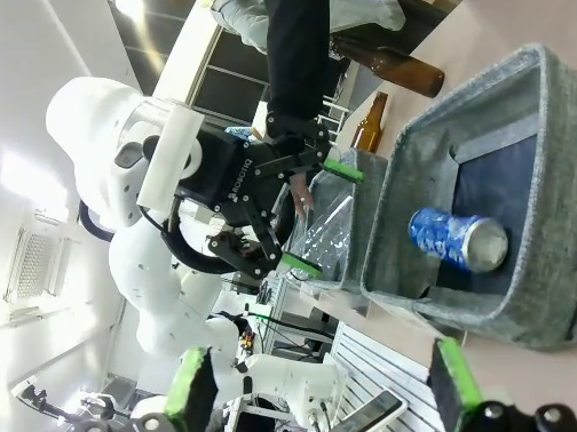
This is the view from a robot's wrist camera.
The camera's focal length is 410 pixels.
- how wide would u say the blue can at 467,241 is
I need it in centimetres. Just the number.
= 4.7
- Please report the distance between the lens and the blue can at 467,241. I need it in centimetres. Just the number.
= 36.3
